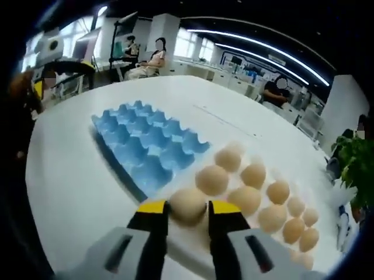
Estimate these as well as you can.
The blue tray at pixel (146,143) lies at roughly 7.5 inches from the camera.
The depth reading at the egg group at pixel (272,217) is 4.1 inches.
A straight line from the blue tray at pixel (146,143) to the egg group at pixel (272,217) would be 8.4 inches long.
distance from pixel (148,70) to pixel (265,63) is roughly 230.6 inches
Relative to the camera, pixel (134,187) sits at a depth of 6.1 inches.
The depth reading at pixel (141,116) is 9.0 inches.
